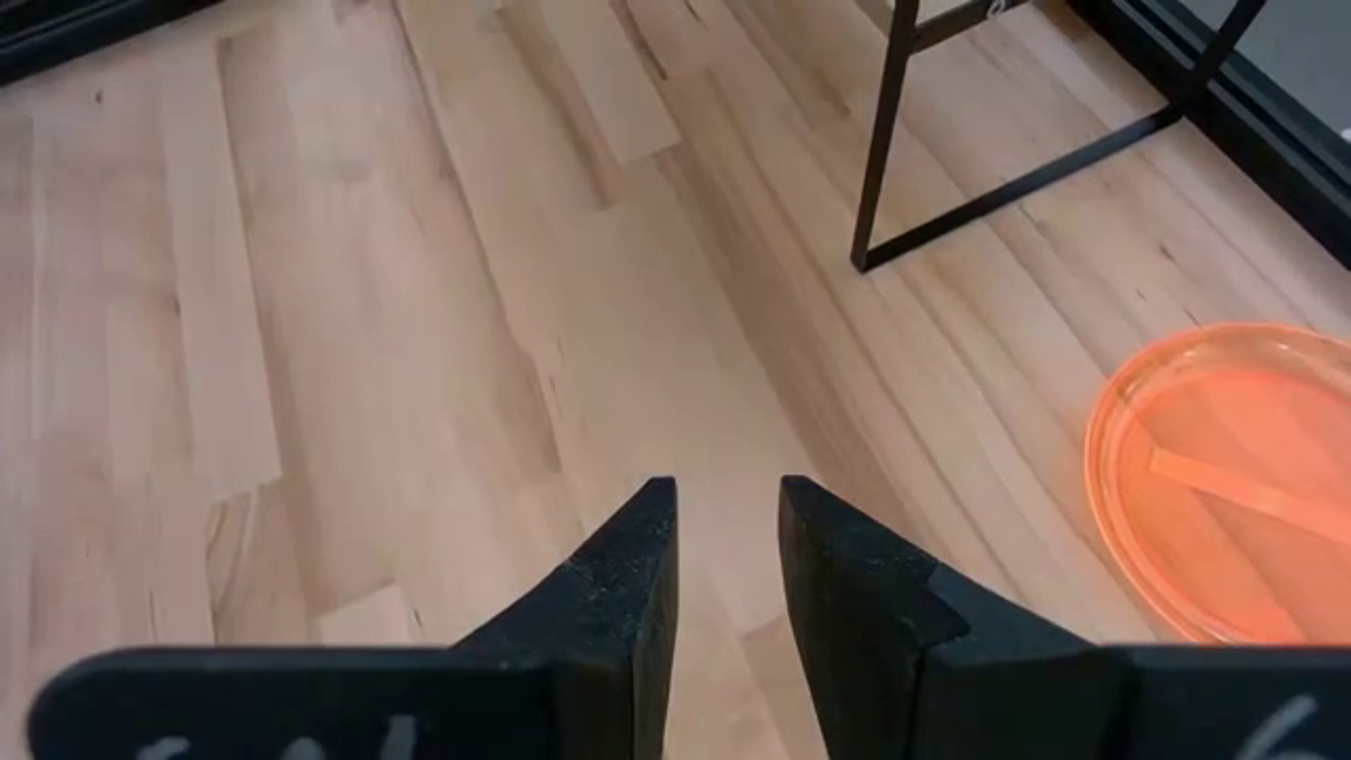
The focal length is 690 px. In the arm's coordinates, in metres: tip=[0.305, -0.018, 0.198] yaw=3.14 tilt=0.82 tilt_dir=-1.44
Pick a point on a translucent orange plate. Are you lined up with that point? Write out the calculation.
Translucent orange plate: pixel (1216, 446)
Where the gripper would land if lowered vertically: (764, 639)
Gap right in the image ~ 0.206 m
Gap up in the image ~ 0.077 m
Image right, in the arm's axes = (cos(yaw), sin(yaw)) = (cos(3.14), sin(3.14)) = (-1.000, 0.002)
Image up, in the arm's axes = (-sin(yaw), cos(yaw)) = (-0.002, -1.000)
Move = gap right * image right + gap up * image up = 0.206 * (-1.000, 0.002) + 0.077 * (-0.002, -1.000) = (-0.206, -0.077) m
New position = tip + move = (0.305, -0.018) + (-0.206, -0.077) = (0.099, -0.095) m
Distance to move = sqrt((-0.206)**2 + (-0.077)**2) = 0.220 m
Lined up (within 0.02 m)? 0.220 >= 0.02, so no
